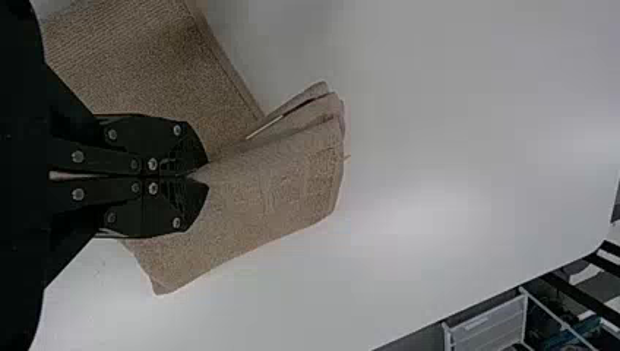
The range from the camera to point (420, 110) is 34.6 centimeters.
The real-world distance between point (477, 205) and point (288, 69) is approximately 30.6 centimeters.
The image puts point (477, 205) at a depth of 42.1 centimeters.
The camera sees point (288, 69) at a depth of 28.9 centimeters.
